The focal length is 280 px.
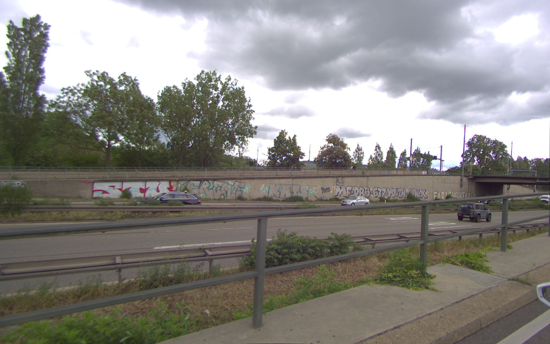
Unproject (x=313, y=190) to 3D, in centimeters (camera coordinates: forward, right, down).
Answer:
(4293, 558, 243)

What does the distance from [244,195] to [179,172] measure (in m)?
9.82

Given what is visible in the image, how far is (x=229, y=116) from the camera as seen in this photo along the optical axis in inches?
2029

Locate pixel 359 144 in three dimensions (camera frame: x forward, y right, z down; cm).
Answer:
(7372, 2153, -739)

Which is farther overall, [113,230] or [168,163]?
[168,163]

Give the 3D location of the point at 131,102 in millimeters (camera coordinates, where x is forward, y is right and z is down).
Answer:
(39013, -20206, -9470)

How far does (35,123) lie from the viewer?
35.2 meters

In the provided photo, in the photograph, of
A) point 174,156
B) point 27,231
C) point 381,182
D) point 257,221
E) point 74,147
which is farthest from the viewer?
point 381,182

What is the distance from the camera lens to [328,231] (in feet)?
50.8

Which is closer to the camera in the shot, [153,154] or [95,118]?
[95,118]

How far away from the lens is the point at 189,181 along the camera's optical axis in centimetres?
3299

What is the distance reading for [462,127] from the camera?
68.7 m

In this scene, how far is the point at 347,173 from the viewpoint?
46606 mm

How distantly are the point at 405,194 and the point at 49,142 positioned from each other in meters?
57.5

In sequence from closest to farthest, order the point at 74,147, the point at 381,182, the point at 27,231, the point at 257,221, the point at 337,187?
the point at 27,231 → the point at 257,221 → the point at 74,147 → the point at 337,187 → the point at 381,182

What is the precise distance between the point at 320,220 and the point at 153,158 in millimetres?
38792

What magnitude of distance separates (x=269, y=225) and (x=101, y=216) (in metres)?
9.30

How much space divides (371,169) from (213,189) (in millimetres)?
38153

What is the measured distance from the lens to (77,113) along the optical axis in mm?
34887

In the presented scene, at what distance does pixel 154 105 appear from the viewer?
3950 cm

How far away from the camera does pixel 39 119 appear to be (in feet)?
121

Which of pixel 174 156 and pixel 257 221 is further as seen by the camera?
pixel 174 156

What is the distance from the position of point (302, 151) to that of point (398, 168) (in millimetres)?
27247
